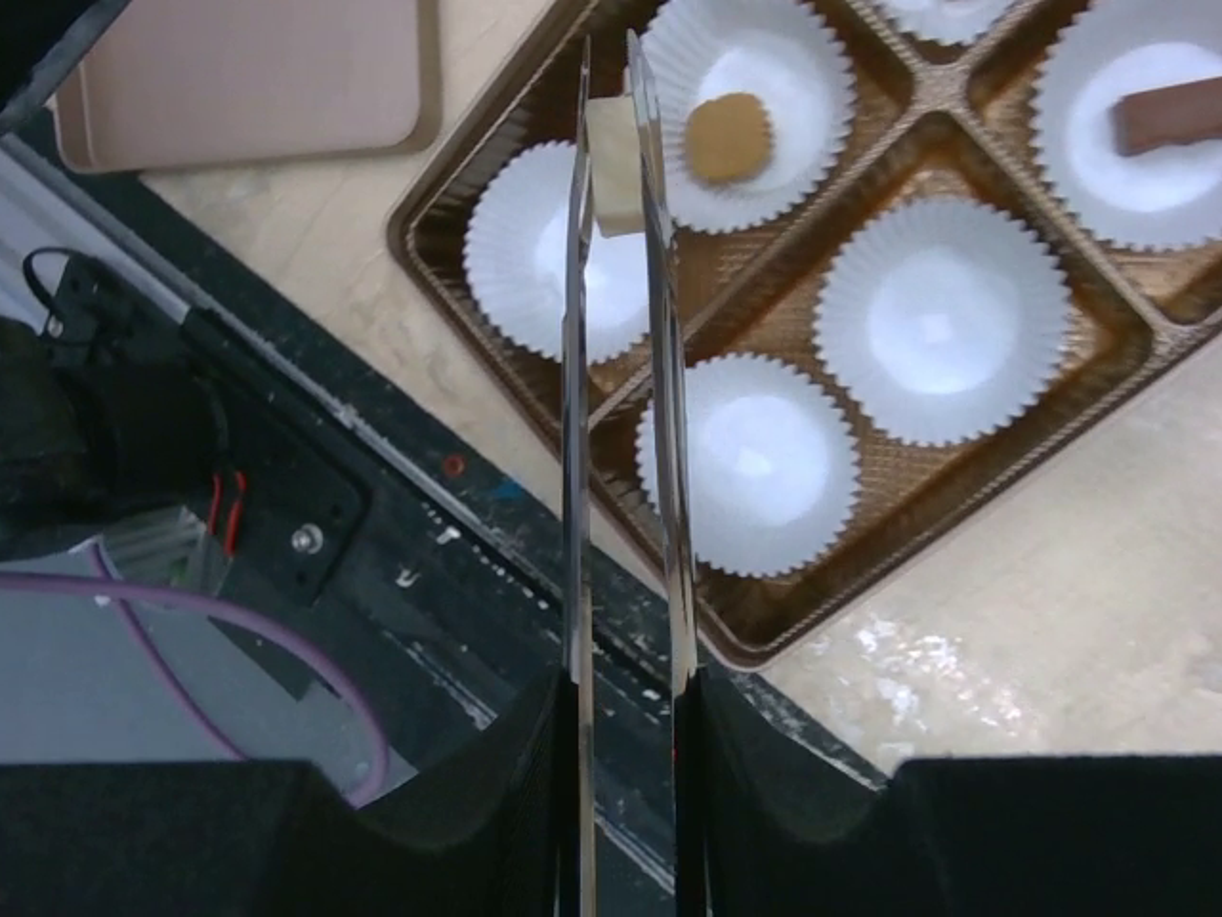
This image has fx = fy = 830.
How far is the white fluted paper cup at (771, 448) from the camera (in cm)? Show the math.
Actual size ~ 7.3 cm
Edges: (771, 360), (771, 575)
Apparent size = 575 - 360 = 215 px
Depth = focal length * actual size / apparent size = 830 * 7.3 / 215 = 28.2 cm
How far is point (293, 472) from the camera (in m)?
0.38
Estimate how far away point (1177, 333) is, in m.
0.22
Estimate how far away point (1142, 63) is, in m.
0.24
